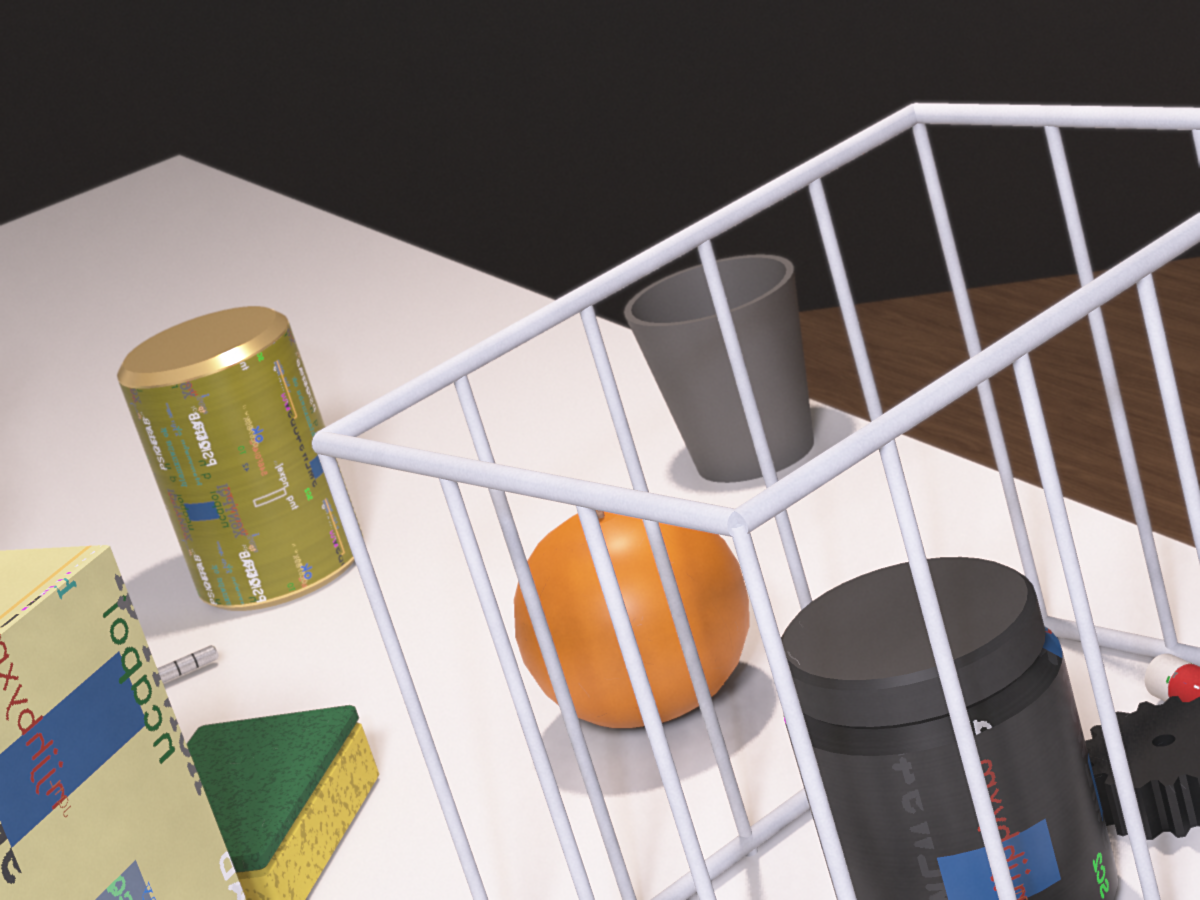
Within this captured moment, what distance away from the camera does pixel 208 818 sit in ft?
2.677

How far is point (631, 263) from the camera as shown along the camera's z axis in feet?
2.571

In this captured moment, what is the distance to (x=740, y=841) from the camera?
0.836 metres

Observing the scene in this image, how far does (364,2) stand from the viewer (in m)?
3.569

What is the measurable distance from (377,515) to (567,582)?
0.995 feet

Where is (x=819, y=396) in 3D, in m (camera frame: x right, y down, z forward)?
(0.261, -0.064, 3.250)

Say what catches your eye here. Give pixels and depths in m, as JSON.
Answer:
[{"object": "jar", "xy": [913, 746], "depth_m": 0.711}, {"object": "sponge", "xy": [284, 793], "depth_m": 0.902}]

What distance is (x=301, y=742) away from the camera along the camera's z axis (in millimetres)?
934

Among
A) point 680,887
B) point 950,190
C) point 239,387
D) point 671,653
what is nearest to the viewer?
point 680,887

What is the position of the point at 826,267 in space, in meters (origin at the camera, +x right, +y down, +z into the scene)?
(0.290, -0.234, 3.501)

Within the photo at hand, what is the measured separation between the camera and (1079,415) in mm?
2980

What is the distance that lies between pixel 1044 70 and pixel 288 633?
2.338 meters

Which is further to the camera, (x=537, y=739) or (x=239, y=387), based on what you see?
(x=239, y=387)

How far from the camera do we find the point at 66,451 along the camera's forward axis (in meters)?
1.404

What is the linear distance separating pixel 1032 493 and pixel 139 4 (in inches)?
112.13

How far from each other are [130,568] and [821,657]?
0.561 m

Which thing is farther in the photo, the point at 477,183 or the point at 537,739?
the point at 477,183

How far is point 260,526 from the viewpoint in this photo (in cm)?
111.7
